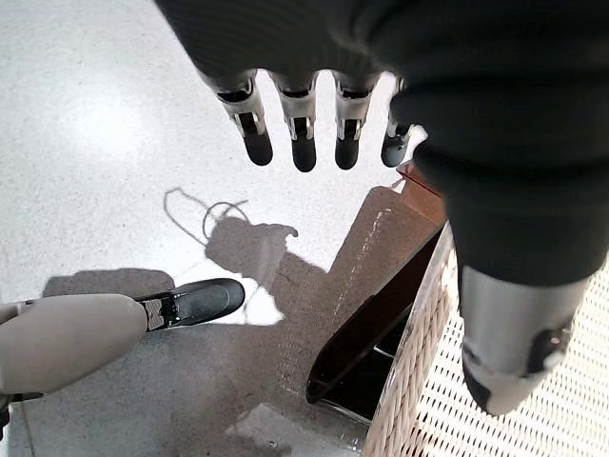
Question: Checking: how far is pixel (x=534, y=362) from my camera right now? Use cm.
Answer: 7.2 centimetres

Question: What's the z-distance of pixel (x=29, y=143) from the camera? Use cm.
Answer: 46.7 centimetres

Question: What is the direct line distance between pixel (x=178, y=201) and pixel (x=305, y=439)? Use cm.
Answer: 46.7 centimetres

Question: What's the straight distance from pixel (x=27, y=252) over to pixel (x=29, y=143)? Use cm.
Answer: 17.4 centimetres

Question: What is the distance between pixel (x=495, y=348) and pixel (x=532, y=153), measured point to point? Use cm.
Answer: 4.9 centimetres

